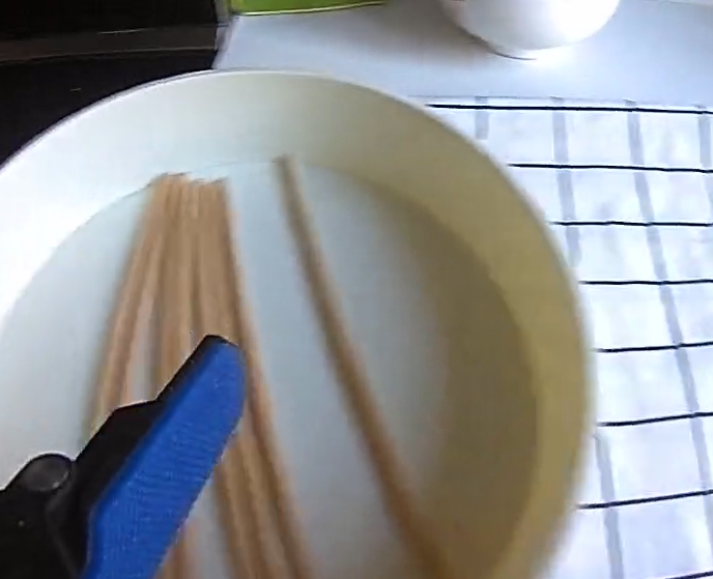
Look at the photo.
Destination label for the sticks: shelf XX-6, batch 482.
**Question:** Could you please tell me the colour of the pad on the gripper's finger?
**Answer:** The pad on the gripper's finger is blue.

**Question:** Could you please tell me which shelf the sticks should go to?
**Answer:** The sticks should go to shelf XX-6.

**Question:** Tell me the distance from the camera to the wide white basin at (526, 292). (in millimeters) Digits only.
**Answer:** 262

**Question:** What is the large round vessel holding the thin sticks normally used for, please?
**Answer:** Holding or cooking food

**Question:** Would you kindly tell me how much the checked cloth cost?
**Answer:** I'm sorry, but the photo can't tell me how much the cloth cost.

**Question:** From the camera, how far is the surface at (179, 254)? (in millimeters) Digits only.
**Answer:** 305

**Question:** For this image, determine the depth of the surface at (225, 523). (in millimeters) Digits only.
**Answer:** 239

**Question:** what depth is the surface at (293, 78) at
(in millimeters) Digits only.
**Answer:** 294

